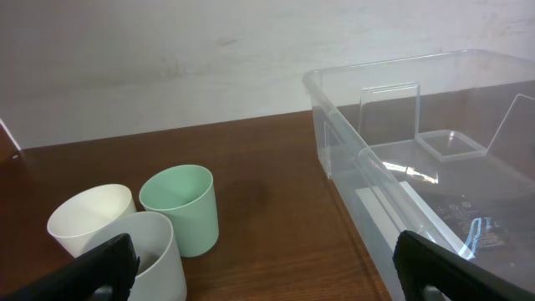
The gap between the jaw tips and the green cup is about 25.8 centimetres.
